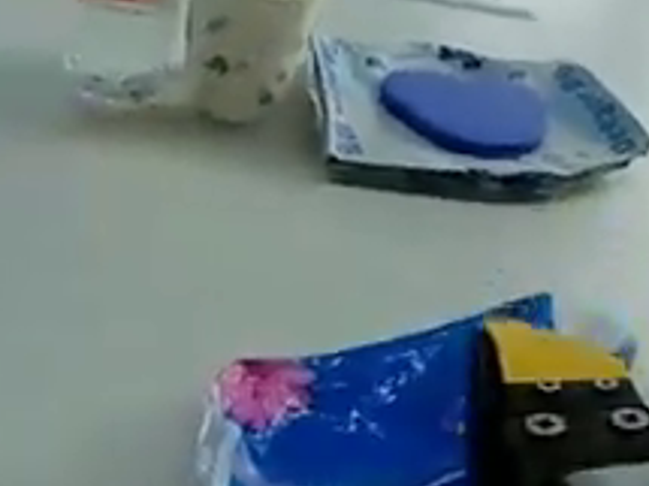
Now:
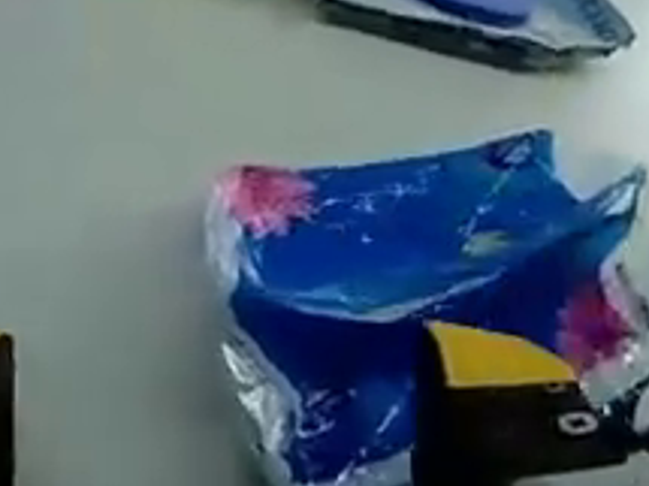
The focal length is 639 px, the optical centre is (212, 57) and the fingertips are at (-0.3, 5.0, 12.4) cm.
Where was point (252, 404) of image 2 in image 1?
out of view
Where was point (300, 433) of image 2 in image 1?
out of view
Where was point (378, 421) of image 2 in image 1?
out of view
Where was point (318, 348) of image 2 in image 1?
out of view
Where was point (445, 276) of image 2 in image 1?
[429, 471]
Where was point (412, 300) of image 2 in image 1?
out of view
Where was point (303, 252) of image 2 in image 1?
[299, 448]
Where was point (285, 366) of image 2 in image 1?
out of view
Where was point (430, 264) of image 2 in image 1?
[421, 453]
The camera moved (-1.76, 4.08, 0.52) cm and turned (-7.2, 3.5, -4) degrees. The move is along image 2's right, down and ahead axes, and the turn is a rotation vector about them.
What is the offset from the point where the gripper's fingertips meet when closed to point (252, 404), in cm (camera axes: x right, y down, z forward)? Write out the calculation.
Match in image 1: out of view, so can't triangulate
Depth ≈ 13.1 cm
Right of the camera ≈ 0.9 cm
Down from the camera ≈ 8.0 cm
Offset = (right, down, depth) - fingertips = (0.9, 8.0, 13.1) - (-0.3, 5.0, 12.4) = (1.2, 3.0, 0.7) cm
Between the fingers? no
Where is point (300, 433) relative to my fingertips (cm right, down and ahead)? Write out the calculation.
Match in image 1: out of view, so can't triangulate
Depth ≈ 13.0 cm
Right of the camera ≈ 2.0 cm
Down from the camera ≈ 8.8 cm
Offset = (right, down, depth) - fingertips = (2.0, 8.8, 13.0) - (-0.3, 5.0, 12.4) = (2.3, 3.8, 0.6) cm
Between the fingers? no
